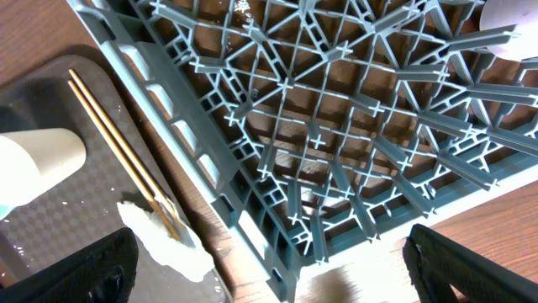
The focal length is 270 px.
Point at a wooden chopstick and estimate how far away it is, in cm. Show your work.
Pixel: (97, 122)
Opposite edges: (68, 80), (178, 239)
Span in the image = sqrt((178 - 68)^2 + (239 - 80)^2) = 193 px
Real span: about 23.9 cm
Distance = focal length * real span / span in the image = 270 * 23.9 / 193 = 33.4 cm
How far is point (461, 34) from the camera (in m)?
0.26
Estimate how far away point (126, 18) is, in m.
0.27
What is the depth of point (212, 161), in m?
0.27
